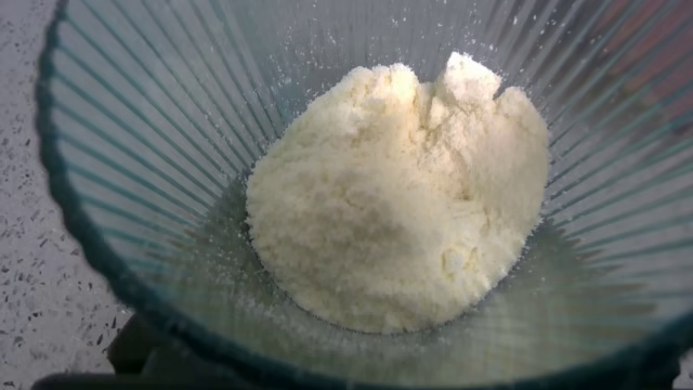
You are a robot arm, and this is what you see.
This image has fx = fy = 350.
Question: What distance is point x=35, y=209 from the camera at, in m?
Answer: roughly 0.159 metres

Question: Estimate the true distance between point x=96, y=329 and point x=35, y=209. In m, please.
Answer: roughly 0.068 metres

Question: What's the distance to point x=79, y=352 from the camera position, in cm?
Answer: roughly 13.4 centimetres

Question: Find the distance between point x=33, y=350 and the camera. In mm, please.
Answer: roughly 135 millimetres

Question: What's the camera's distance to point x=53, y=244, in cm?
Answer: roughly 15.1 centimetres

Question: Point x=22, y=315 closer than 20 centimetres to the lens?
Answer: yes

